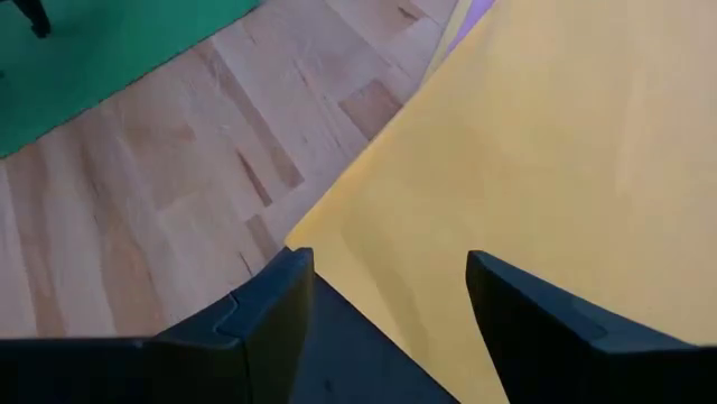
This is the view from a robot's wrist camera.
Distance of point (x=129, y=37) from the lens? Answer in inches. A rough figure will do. About 12 in from the camera.
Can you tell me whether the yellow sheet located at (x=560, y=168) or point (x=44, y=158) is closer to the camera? The yellow sheet located at (x=560, y=168), by the look of it.
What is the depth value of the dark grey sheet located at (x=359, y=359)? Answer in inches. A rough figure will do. The depth is 7 in.
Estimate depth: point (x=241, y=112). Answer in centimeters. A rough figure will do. I'd estimate 25 cm.
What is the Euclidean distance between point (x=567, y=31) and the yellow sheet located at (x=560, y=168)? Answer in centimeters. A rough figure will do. Roughly 9 cm in a straight line.
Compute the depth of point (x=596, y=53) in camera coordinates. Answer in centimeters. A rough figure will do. Around 21 cm.
